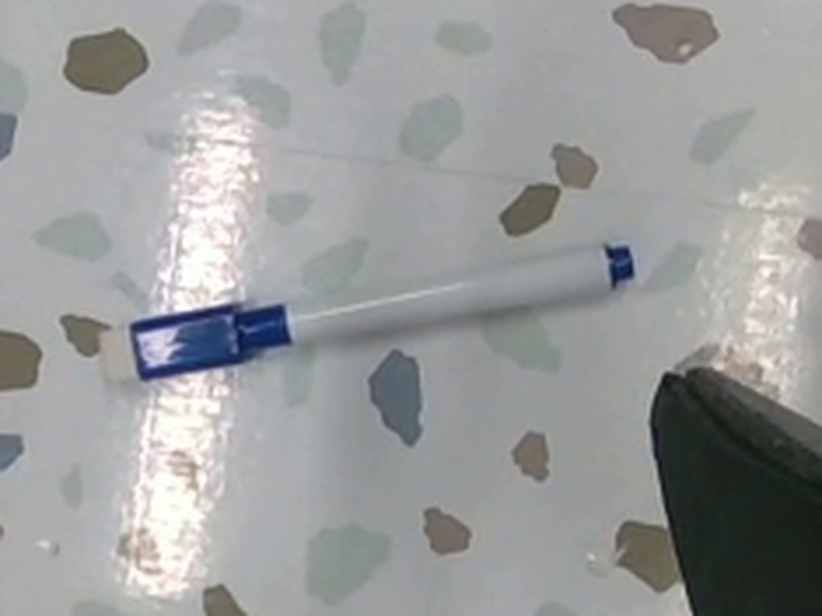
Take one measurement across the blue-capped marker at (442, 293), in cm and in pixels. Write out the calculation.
Actual size: about 11.5 cm
Endpoints: (102, 358), (631, 258)
Size in the image = sqrt((631 - 102)^2 + (358 - 258)^2) = 538 px
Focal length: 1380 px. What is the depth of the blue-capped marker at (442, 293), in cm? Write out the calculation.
Depth = focal length * actual size / size in the image = 1380 * 11.5 / 538 = 29.5 cm
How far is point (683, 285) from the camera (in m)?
0.282
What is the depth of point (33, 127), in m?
0.307
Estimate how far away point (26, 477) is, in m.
0.307
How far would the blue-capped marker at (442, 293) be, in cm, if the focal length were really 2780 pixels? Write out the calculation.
Depth = focal length * actual size / size in the image = 2780 * 11.5 / 538 = 59.4 cm
